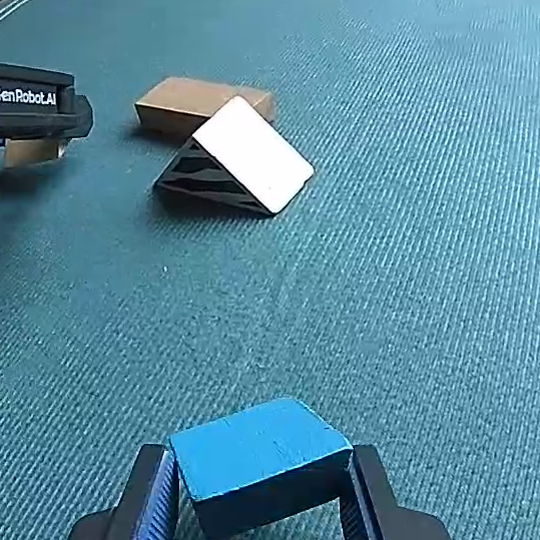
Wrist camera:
- Toward the brown rectangular block seen at (179, 105): does the blue block seen at (251, 467) go closer to the camera or farther from the camera? Return JSON.
- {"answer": "farther"}
- if the fingers only open to 1.2 centimetres, is the blue block seen at (251, 467) too wide for them? Return JSON.
- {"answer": true}
- Direction in the image for moving the brown rectangular block seen at (179, 105) to the blue block seen at (251, 467)? Answer up or down. Return JSON.
- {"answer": "down"}
